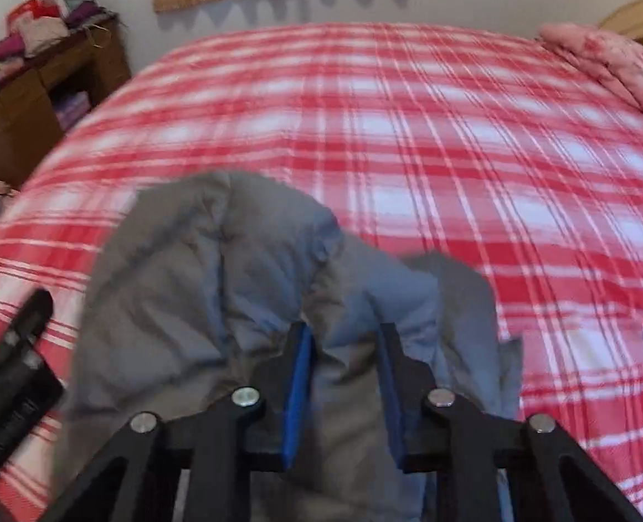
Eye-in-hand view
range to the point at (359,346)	11 centimetres
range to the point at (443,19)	155 centimetres
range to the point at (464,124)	46 centimetres
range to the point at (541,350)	23 centimetres
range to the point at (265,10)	163 centimetres
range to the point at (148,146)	49 centimetres
